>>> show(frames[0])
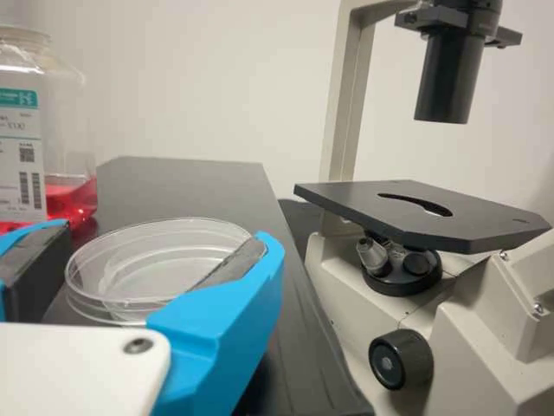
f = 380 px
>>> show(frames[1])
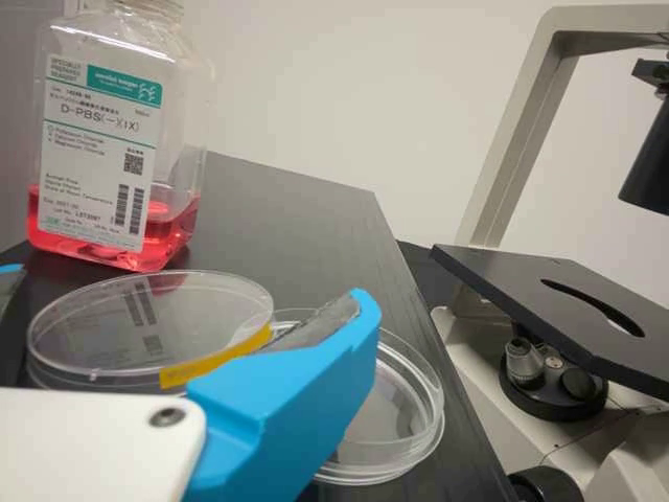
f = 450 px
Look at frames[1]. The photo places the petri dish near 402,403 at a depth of 207 mm.
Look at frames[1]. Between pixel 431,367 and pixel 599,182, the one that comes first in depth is pixel 431,367.
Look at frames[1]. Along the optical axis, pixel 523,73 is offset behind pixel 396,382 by 191 mm.
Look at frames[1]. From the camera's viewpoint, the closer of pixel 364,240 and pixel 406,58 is pixel 364,240.
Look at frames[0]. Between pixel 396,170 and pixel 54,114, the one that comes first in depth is pixel 54,114.
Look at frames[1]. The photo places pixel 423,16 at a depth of 970 mm.
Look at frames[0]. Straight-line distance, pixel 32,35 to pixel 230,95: 587 mm.
